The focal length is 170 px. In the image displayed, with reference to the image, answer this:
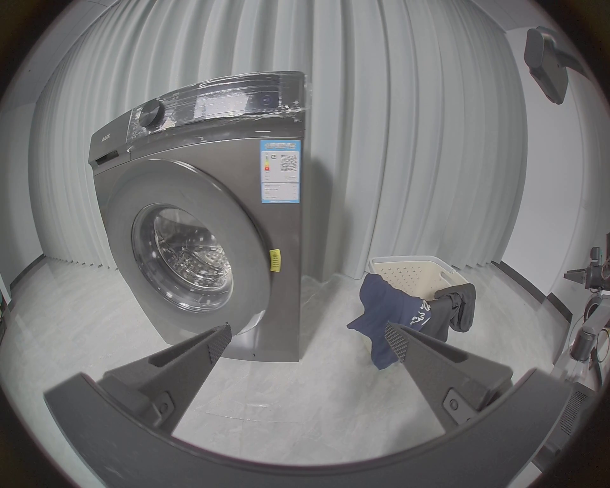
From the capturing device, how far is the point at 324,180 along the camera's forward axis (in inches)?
30.83

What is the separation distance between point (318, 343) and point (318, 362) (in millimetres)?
91

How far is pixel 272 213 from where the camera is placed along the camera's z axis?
0.30m

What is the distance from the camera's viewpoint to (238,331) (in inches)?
15.35

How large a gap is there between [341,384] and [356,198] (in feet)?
2.86

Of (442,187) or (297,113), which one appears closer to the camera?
(297,113)

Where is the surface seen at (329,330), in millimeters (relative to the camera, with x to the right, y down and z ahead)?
(116, 405, 710)

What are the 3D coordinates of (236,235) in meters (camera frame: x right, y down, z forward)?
(-0.120, -0.013, 0.280)

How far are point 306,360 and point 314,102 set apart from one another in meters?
1.16

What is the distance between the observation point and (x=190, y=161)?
0.25m

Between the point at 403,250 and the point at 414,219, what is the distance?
0.747 feet

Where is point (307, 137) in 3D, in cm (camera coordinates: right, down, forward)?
(1.3, -51.5, 72.1)

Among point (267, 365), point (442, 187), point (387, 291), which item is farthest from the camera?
point (442, 187)

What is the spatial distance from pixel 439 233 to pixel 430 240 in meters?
0.07

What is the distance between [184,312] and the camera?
15.96 inches

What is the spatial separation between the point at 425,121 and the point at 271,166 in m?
1.03

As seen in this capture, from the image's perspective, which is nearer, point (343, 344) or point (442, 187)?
point (343, 344)

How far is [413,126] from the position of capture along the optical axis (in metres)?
0.65

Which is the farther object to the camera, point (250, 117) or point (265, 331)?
point (265, 331)

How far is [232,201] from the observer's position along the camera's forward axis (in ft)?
0.82

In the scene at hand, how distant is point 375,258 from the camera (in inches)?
24.53

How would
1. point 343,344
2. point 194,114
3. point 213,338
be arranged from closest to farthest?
1. point 213,338
2. point 194,114
3. point 343,344

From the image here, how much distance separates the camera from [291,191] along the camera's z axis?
284 millimetres
